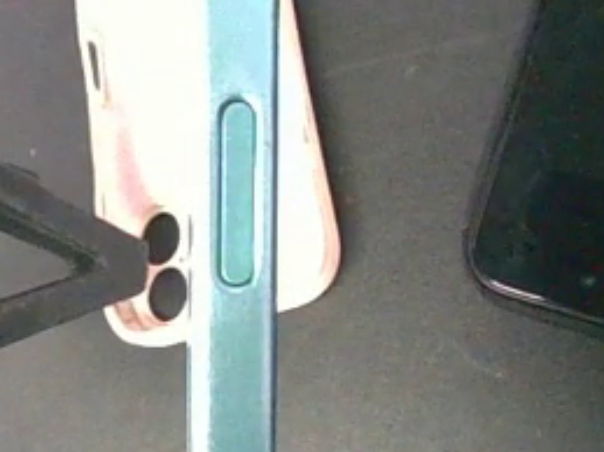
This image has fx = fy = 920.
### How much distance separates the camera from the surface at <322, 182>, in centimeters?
That's 24.5 centimeters.

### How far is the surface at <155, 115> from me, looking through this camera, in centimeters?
The depth is 28.9 centimeters.

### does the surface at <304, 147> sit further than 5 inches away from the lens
yes

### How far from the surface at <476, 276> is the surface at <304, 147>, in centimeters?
Straight line: 6.3 centimeters.

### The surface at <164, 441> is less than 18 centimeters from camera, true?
no

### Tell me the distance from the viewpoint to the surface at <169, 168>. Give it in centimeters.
28.1 centimeters from the camera.

